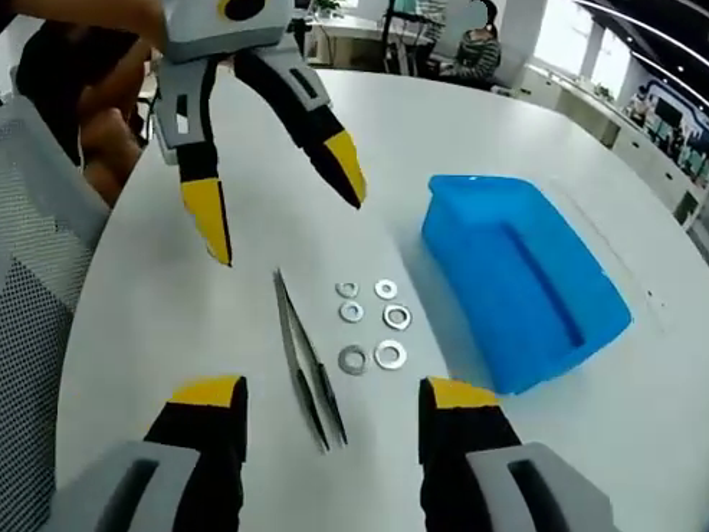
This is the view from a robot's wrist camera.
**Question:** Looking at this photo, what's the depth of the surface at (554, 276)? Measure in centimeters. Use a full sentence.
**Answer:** From the lens, the surface at (554, 276) is about 22.8 cm away.

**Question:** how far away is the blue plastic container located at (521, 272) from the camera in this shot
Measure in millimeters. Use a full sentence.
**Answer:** Seen from the camera, the blue plastic container located at (521, 272) lies at a depth of 239 mm.

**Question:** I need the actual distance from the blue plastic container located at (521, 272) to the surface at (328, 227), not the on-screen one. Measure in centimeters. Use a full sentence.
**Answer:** A string stretched from the blue plastic container located at (521, 272) to the surface at (328, 227) would measure 17.2 cm.

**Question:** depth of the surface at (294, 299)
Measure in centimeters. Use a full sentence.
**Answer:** The surface at (294, 299) has a depth from the camera of 19.4 cm.

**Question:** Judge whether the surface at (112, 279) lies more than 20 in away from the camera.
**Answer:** no

